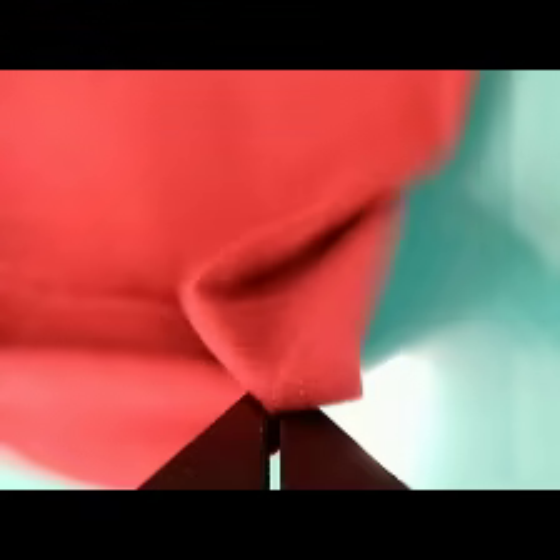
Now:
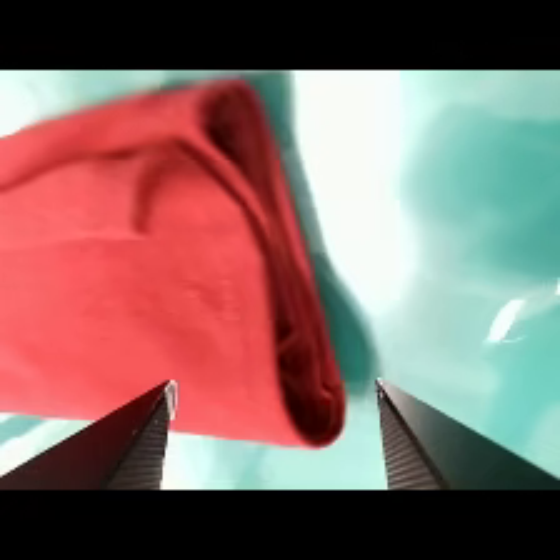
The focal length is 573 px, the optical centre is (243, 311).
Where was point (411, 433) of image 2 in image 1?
on the gripper
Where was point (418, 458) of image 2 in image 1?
on the gripper
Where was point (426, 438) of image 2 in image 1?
on the gripper
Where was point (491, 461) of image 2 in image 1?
on the gripper
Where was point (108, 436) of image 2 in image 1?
on the gripper
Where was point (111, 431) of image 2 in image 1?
on the gripper
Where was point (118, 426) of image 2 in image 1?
on the gripper
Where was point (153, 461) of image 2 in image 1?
on the gripper
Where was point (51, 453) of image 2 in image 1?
on the gripper
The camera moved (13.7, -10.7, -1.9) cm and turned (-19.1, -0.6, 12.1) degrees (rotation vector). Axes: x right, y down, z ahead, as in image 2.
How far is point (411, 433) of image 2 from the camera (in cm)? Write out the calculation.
Same point in image 1: it moves with the camera, so can't triangulate
Depth by eye ≈ 13.3 cm
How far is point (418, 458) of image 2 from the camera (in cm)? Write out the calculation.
Same point in image 1: it moves with the camera, so can't triangulate
Depth by eye ≈ 13.0 cm
